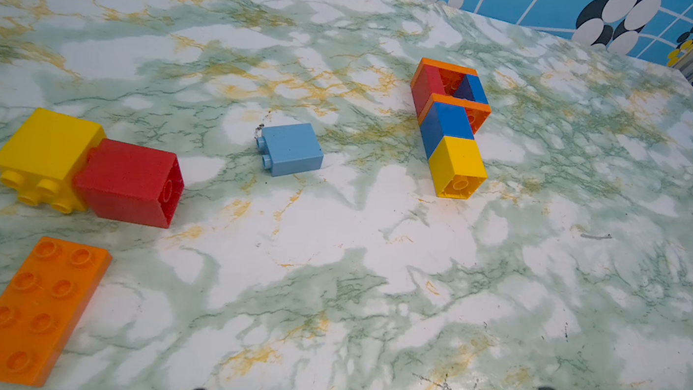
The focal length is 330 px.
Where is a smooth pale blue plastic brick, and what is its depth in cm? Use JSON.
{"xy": [289, 147], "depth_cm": 24.7}
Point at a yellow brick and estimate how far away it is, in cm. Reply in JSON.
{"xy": [40, 159], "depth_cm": 17.4}
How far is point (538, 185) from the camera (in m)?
0.34
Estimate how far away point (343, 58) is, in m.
0.34
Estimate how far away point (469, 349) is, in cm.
23.1
